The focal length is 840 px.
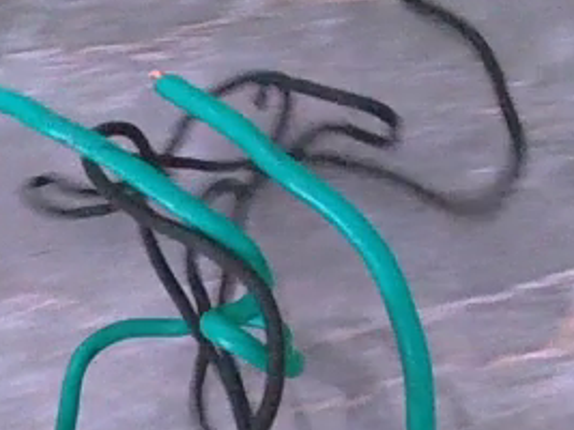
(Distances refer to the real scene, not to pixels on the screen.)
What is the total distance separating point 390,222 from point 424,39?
0.032 meters

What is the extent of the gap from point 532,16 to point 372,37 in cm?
2.6

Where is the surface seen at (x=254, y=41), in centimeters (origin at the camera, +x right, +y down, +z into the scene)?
(-0.6, -3.0, 15.2)

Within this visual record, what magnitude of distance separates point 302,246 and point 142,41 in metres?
0.052

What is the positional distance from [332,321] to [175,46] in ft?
0.199

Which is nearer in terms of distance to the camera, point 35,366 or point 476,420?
point 476,420

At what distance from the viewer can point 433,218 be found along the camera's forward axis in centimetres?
13.2

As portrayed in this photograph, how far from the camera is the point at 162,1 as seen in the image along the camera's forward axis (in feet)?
0.527

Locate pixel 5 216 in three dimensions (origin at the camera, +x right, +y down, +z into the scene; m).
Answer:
(-0.052, 0.000, 0.154)

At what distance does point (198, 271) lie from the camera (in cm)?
13.2

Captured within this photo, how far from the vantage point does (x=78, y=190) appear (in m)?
0.151

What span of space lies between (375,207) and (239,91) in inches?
1.31

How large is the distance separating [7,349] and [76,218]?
0.086 ft

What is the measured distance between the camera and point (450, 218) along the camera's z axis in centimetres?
13.2

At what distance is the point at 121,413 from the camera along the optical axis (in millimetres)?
134

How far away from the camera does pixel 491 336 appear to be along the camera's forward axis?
0.124 metres

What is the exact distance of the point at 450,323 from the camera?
126 mm

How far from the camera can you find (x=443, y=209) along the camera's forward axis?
0.132m

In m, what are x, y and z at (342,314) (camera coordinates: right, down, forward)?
(0.009, 0.016, 0.131)
